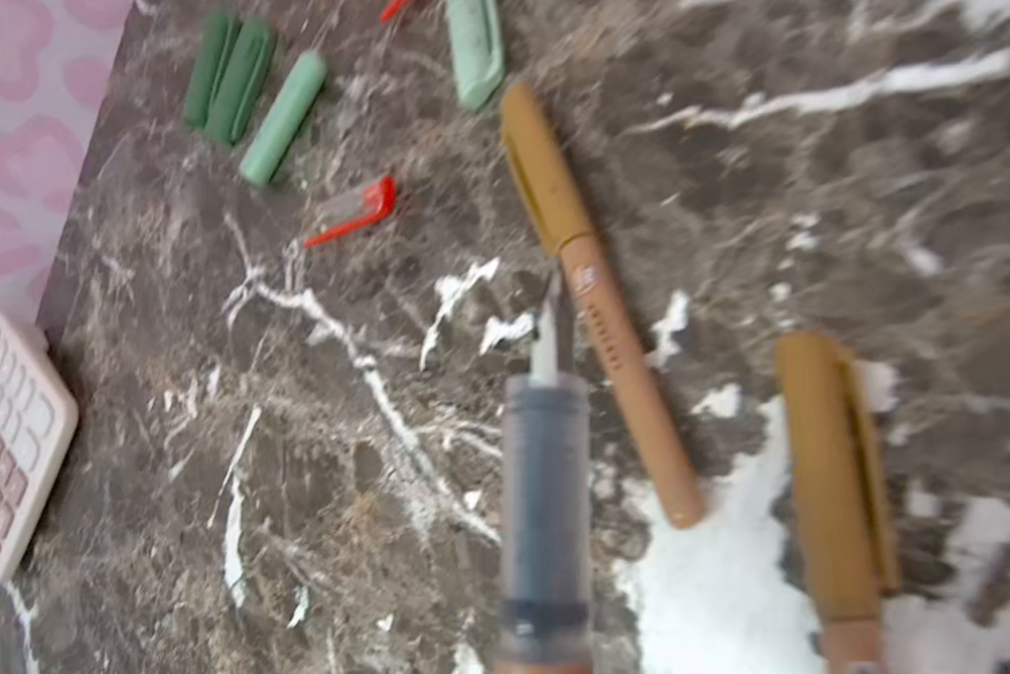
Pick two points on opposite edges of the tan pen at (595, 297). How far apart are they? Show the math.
Real size ≈ 13.5 cm
Edges: (506, 93), (694, 523)
Apparent size = √((694 - 506)² + (523 - 93)²) = 469 px
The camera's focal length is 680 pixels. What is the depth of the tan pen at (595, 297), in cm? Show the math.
Depth = focal length × real size / apparent size = 680 × 13.5 / 469 = 19.6 cm
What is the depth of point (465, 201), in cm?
23.5
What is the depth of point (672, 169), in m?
0.189
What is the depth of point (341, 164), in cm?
27.9
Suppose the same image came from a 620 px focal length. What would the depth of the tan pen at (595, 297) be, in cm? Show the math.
Depth = focal length × real size / apparent size = 620 × 13.5 / 469 = 17.8 cm
